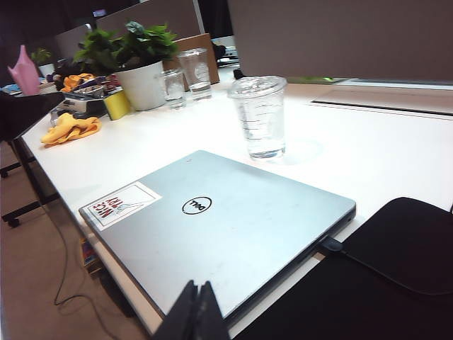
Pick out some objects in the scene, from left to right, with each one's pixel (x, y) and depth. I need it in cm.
pink vase: [24, 74], 183.2 cm
green potted plant: [41, 57], 296.1 cm
yellow cloth: [67, 127], 91.6 cm
yellow cloth: [71, 81], 162.2 cm
yellow sponge: [117, 105], 103.0 cm
green potted plant: [136, 57], 101.6 cm
white plant pot: [141, 86], 99.6 cm
clear plastic cup: [171, 81], 95.8 cm
clear plastic cup: [193, 62], 97.8 cm
silver laptop: [202, 217], 39.4 cm
cardboard box: [202, 40], 112.5 cm
clear plastic cup: [258, 101], 48.1 cm
black cable: [328, 246], 31.5 cm
black mat: [410, 241], 30.8 cm

